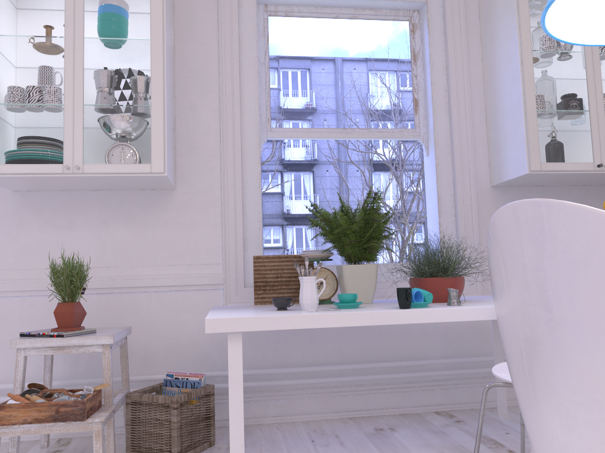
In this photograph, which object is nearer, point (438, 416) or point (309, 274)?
point (309, 274)

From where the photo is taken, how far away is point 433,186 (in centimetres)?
310

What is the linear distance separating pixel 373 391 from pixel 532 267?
7.71 feet

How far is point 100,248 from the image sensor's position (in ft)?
8.95

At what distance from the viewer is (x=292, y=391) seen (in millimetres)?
2786

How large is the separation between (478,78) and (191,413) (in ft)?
7.97

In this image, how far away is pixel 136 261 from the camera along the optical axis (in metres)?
2.75

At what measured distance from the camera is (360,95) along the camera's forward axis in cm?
316

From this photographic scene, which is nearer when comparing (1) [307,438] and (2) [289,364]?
(1) [307,438]

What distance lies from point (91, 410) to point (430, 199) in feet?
7.01

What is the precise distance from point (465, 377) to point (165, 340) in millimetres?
1657

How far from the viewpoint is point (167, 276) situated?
2.74 m

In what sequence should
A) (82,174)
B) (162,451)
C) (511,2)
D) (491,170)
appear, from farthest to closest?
1. (491,170)
2. (511,2)
3. (82,174)
4. (162,451)

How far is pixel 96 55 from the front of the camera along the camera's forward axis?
243 cm

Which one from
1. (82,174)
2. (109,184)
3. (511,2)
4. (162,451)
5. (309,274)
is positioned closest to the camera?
(309,274)

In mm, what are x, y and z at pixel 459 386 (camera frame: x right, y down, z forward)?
(872, 885, 2901)

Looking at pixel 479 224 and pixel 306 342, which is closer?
pixel 306 342

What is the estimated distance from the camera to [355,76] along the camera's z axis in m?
3.17

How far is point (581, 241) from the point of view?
1.88ft

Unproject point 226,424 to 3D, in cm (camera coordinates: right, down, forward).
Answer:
(-39, 101, 266)

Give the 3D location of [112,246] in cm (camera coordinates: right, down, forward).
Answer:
(-99, 11, 274)

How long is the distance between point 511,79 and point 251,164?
1.48 m

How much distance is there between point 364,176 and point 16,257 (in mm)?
3073
